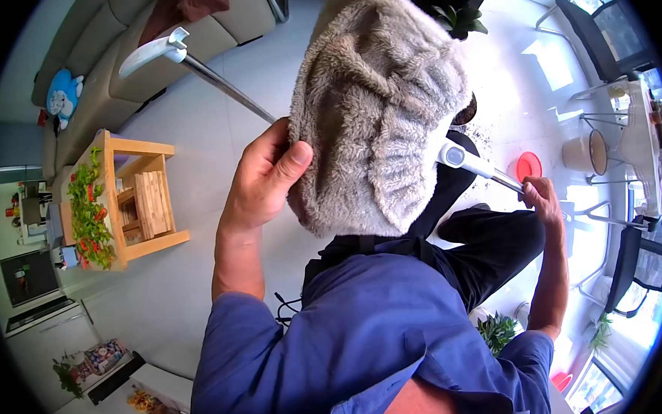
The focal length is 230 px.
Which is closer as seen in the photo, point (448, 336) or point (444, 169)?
point (448, 336)

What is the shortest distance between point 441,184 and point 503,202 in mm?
700

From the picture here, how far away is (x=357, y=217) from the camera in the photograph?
0.239m

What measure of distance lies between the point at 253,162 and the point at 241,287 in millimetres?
204

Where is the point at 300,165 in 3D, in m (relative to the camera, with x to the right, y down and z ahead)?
(-0.026, -0.036, 0.197)

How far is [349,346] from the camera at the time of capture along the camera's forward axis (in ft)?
0.677

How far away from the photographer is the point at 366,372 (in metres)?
0.177

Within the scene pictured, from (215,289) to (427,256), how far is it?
1.364 feet

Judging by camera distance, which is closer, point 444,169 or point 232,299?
point 232,299

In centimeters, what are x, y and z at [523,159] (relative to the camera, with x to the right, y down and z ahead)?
(81.1, -19.5, 70.0)

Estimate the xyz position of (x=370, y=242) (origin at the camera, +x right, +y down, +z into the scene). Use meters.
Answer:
(0.083, 0.073, 0.470)

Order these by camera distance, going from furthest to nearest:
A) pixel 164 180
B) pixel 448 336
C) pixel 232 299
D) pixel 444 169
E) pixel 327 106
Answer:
pixel 164 180 > pixel 444 169 > pixel 232 299 > pixel 448 336 > pixel 327 106

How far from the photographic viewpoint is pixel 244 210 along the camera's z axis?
0.210 m

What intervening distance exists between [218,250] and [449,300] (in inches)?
13.96

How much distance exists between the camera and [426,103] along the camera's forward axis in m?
0.184

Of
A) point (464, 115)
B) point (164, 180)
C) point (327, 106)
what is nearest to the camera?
point (327, 106)

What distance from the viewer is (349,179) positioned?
0.674ft

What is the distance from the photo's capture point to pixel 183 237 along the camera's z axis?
35.48 inches

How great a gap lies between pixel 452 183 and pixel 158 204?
1182mm

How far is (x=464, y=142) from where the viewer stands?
42.7 centimetres

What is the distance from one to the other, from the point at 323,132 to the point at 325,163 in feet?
0.094

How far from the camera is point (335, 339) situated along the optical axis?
0.226 m

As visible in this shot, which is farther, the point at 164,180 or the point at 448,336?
the point at 164,180
